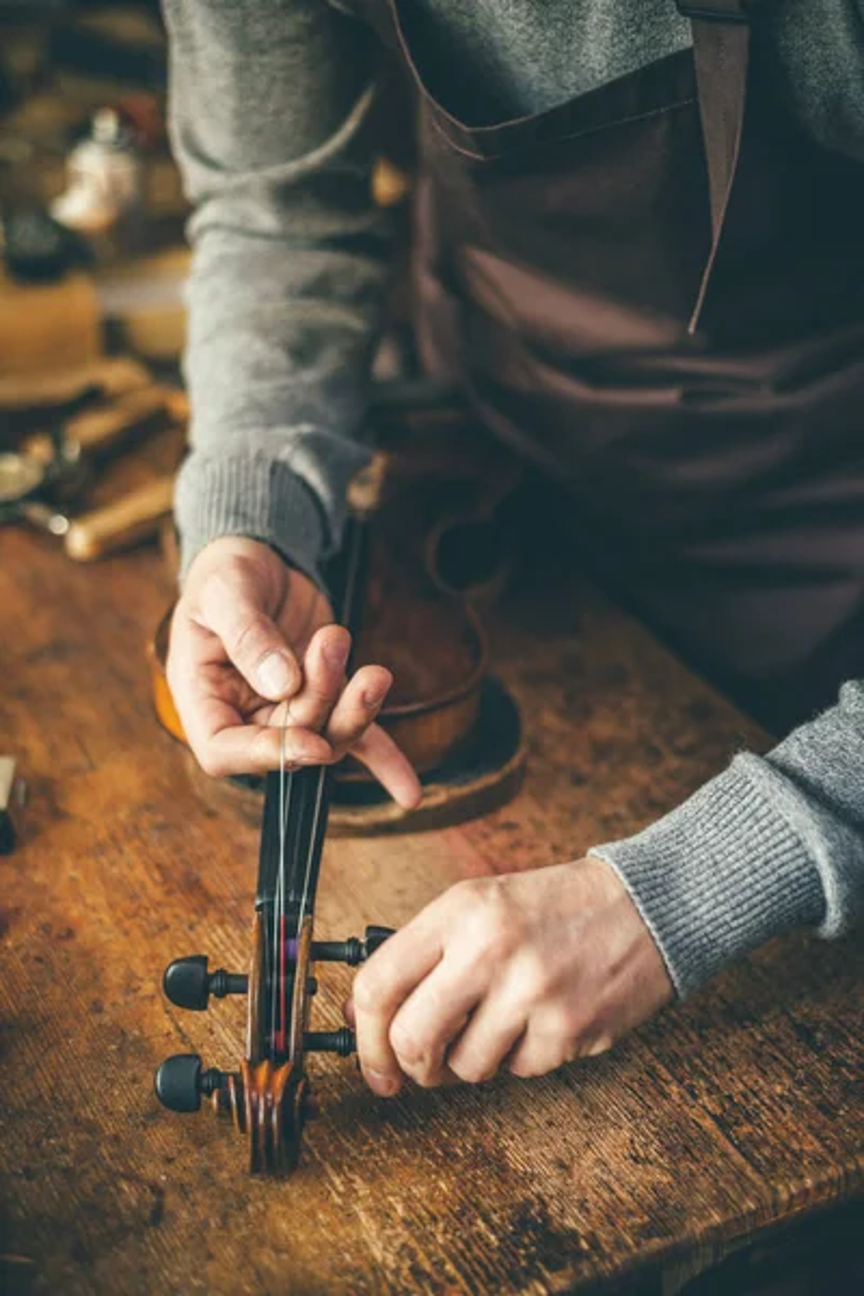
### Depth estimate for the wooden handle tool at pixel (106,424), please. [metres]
1.13 metres.

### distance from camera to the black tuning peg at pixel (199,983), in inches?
29 inches.

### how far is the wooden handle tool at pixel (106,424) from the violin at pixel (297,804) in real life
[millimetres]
405 millimetres.

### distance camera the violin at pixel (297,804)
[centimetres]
80 centimetres.

